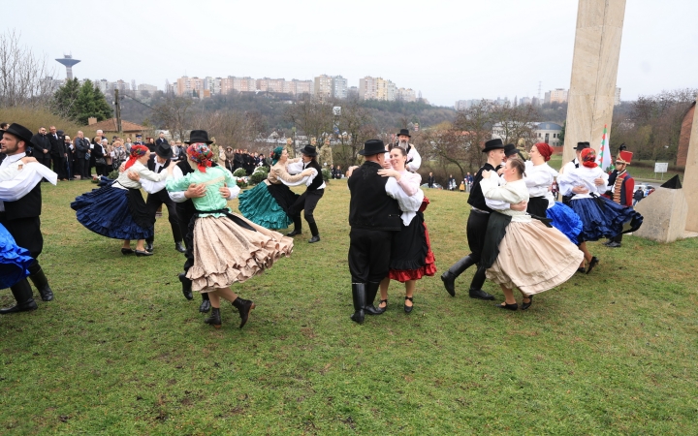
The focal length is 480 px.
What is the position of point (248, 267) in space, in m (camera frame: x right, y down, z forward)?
(-0.93, 0.47, 4.44)

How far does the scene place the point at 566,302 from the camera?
6.06 metres

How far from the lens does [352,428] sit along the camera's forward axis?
3311 millimetres

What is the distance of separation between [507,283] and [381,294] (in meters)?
1.46

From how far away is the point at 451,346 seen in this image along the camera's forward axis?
4.66m

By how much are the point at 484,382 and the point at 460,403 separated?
428 mm

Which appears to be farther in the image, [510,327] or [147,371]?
[510,327]

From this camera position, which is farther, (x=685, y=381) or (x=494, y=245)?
(x=494, y=245)

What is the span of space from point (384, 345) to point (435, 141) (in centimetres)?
4158

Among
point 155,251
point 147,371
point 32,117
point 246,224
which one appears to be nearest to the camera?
point 147,371

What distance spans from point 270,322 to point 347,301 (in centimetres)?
108

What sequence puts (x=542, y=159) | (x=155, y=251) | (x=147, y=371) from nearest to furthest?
(x=147, y=371) < (x=542, y=159) < (x=155, y=251)

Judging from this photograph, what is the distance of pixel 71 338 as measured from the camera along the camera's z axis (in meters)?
4.58

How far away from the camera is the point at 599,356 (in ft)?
15.1

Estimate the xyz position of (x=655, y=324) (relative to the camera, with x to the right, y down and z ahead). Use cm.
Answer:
(350, 121, 543)

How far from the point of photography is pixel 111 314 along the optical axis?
5.21 meters

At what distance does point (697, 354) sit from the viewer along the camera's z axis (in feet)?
15.4

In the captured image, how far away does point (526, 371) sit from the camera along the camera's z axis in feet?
13.8

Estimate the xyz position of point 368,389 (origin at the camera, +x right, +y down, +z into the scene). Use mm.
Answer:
(159, 1369, 3811)

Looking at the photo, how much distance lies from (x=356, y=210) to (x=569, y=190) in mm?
4241

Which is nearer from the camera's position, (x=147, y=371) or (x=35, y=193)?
(x=147, y=371)

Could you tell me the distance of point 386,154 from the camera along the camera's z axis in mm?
5504

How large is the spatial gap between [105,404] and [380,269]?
9.19 feet
